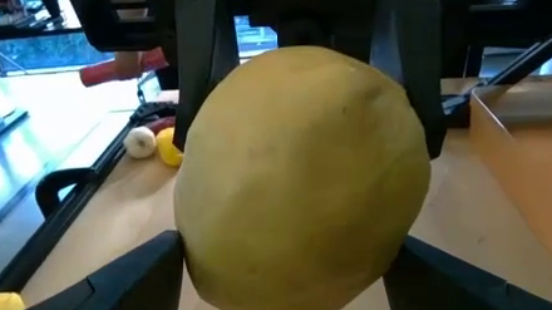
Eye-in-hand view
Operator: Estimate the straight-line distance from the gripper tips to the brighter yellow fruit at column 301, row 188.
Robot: 3.6 cm
